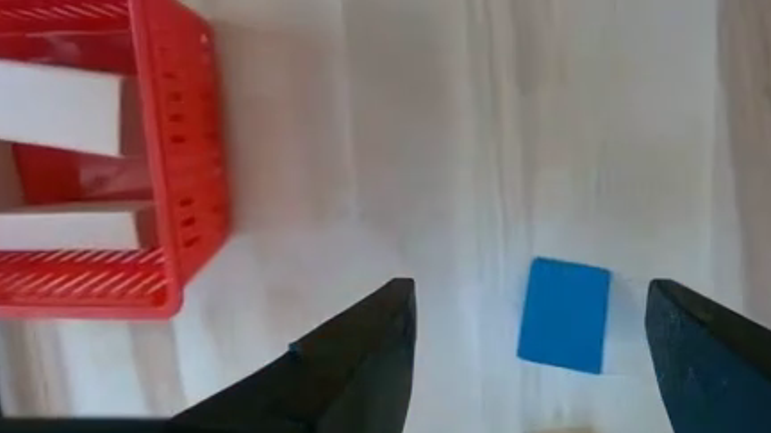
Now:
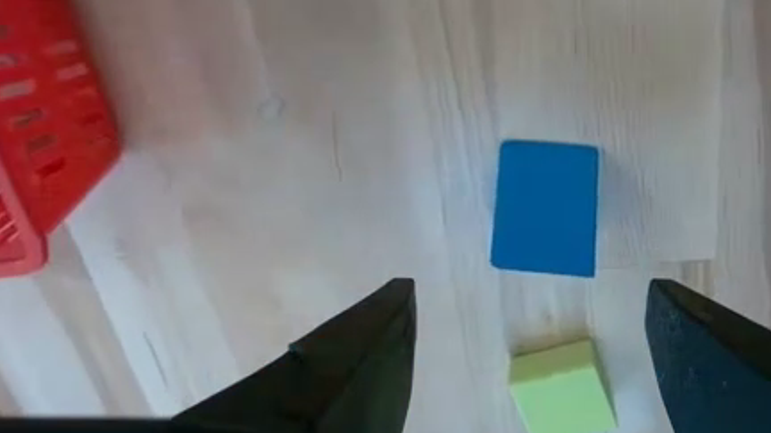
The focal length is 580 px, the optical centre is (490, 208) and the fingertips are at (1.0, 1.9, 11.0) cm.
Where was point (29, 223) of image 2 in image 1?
[176, 278]
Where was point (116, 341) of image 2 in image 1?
[182, 396]
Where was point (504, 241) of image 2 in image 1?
[528, 336]
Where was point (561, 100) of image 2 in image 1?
[583, 231]
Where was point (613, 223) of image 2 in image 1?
[618, 336]
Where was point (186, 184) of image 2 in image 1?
[273, 269]
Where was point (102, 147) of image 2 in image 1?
[220, 232]
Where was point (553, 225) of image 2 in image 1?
[569, 327]
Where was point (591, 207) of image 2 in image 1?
[601, 316]
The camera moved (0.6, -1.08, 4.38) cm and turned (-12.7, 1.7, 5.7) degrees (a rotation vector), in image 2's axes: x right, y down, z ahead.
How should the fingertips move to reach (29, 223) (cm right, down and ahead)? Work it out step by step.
In image 1: (176, 278)
Lens distortion: small
Without the rotation = (176, 278) rotated by (12.7, -1.7, -5.7) degrees = (158, 181)
Shift in x = 158 - 29 = 129 px
Pixels from centre = 158 - 490 = -332 px
Depth = (focal length * move right - pixels from centre * move ahead) / shift = (580 * 0.6 - (-332) * 4.38) / 129 = (348 - (-1454.16)) / 129 = 1802.16 / 129 = 14.0 cm
Right of the camera: about -11.3 cm
Down from the camera: about 0.4 cm
From the fingertips = (right, down, depth) - fingertips = (-11.3, 0.4, 14.0) - (1.0, 1.9, 11.0) = (-12.3, -1.5, 3.0) cm
Between the fingers? no
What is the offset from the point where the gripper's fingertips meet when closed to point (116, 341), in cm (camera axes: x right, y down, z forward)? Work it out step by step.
In image 1: (182, 396)
Lens distortion: small
Without the rotation = (182, 396) rotated by (12.7, -1.7, -5.7) degrees = (189, 292)
Shift in x = 189 - 116 = 73 px
Pixels from centre = 189 - 490 = -301 px
Depth = (focal length * move right - pixels from centre * move ahead) / shift = (580 * 0.6 - (-301) * 4.38) / 73 = (348 - (-1318.38)) / 73 = 1666.38 / 73 = 22.8 cm
Right of the camera = (x - centre x) * depth / focal length = (116 - 490) * 22.8 / 580 = -14.7 cm
Down from the camera = (y - centre y) * depth / focal length = (341 - 208) * 22.8 / 580 = 5.2 cm
From the fingertips = (right, down, depth) - fingertips = (-14.7, 5.2, 22.8) - (1.0, 1.9, 11.0) = (-15.7, 3.3, 11.8) cm
Between the fingers? no
